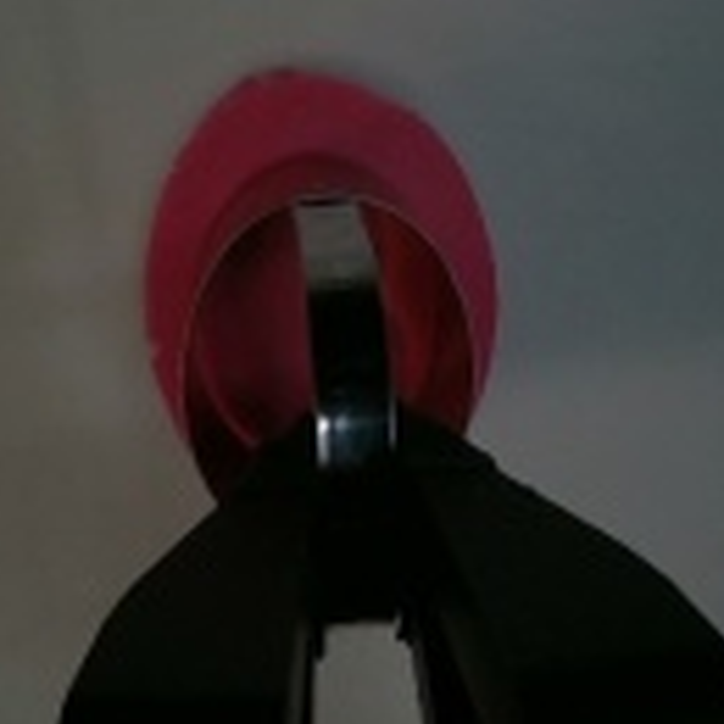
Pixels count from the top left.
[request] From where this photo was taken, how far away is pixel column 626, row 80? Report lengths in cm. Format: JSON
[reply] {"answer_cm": 21}
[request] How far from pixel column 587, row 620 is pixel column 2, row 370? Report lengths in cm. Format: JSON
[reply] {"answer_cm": 16}
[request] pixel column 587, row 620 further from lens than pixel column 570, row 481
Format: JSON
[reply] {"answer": false}
